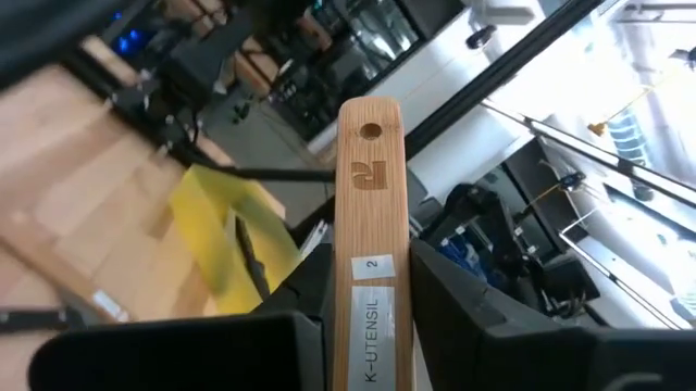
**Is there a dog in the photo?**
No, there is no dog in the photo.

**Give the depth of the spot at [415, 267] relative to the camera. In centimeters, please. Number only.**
9.8

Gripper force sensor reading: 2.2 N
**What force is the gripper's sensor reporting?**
2.2 N

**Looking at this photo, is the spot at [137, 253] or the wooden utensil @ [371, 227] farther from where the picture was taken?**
spot at [137, 253]

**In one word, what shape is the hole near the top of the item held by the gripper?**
Round

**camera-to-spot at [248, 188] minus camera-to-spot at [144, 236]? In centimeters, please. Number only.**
23.1

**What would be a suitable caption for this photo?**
A black gripper holds a labeled wooden utensil upright in a cluttered robotics workspace.

